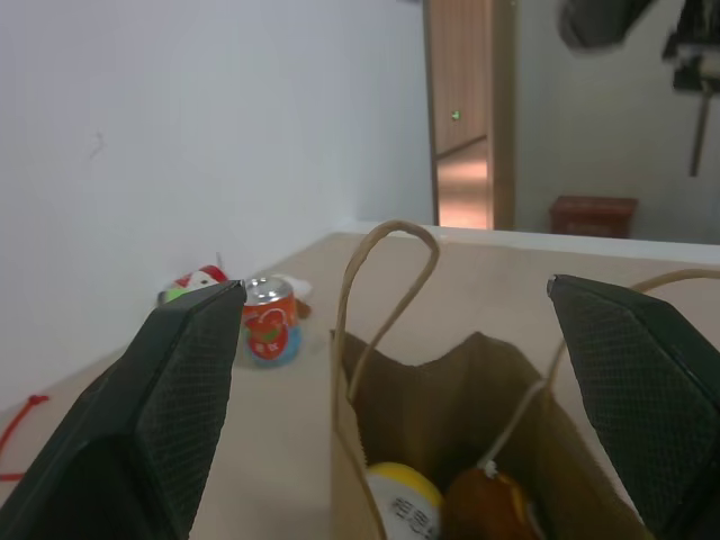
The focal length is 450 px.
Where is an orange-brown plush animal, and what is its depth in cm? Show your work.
Position in the image: (486, 503)
Edge pixels: (444, 504), (528, 504)
Size in pixels = 528 − 444 = 84 px
Real size ≈ 4.2 cm
Depth = focal length × real size ÷ size in pixels = 450 × 4.2 ÷ 84 = 22.5 cm
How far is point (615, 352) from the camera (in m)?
0.078
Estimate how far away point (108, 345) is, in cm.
54.6
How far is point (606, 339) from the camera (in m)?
0.080
